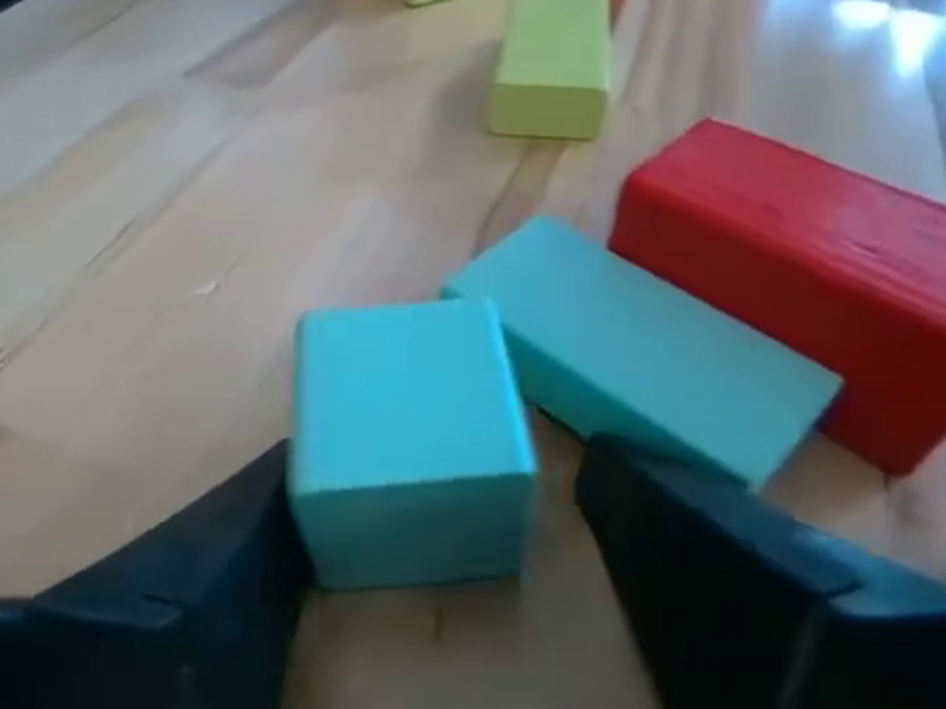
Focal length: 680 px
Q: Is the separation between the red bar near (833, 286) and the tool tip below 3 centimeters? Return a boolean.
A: False
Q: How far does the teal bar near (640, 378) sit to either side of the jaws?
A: Right by 2.4 centimeters.
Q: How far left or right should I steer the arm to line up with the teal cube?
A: Left by 0.9 centimeters.
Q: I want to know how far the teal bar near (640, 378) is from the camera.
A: ~9.6 centimeters.
